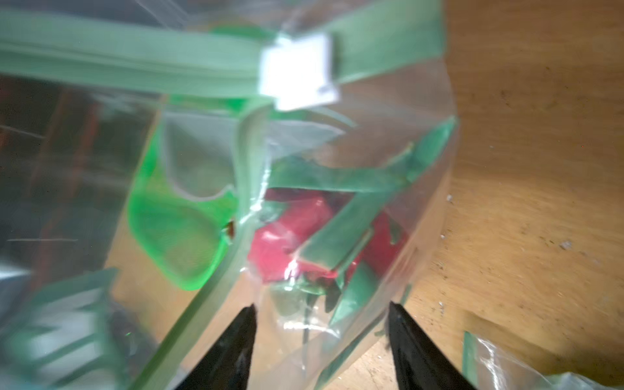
From where the picture was taken, the surface at x=557, y=74 is about 24.9 cm away.
In camera coordinates, the surface at x=523, y=84 has a depth of 26.1 cm.
Of the surface at x=556, y=191 and the surface at x=523, y=35, the one nearer the lens is the surface at x=556, y=191.
The picture puts the surface at x=532, y=61 at a depth of 26.2 cm.
